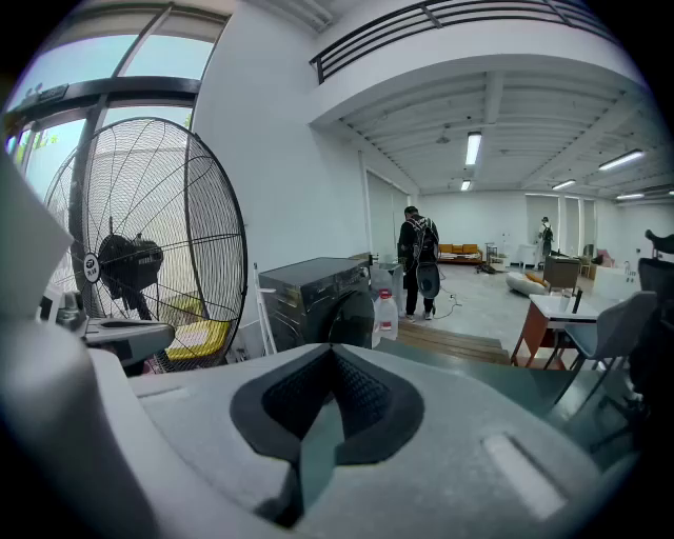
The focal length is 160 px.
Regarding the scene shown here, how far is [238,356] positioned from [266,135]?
1.890m

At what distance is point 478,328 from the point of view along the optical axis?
158.2 cm

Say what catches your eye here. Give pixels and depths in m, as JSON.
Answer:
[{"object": "machine", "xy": [316, 297], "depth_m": 0.707}]

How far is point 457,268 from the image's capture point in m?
4.203

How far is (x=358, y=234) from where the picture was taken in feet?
7.643

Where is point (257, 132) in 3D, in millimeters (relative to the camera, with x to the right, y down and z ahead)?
(-677, -1147, 1054)

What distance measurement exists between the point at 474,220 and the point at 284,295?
602.7 cm

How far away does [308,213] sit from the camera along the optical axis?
5.166 feet

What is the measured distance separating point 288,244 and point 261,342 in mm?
857

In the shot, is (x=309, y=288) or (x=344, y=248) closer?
(x=309, y=288)

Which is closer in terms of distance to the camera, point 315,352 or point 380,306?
point 315,352

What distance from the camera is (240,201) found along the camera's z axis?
106.0cm

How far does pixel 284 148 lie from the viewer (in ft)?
4.215

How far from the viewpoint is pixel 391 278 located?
6.621ft

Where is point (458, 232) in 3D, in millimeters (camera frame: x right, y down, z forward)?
(4120, -1090, 4515)

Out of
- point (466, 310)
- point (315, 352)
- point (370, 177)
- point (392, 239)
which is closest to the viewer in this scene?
point (315, 352)

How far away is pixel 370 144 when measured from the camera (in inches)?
89.82

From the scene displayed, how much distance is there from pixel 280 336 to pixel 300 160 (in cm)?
160.0
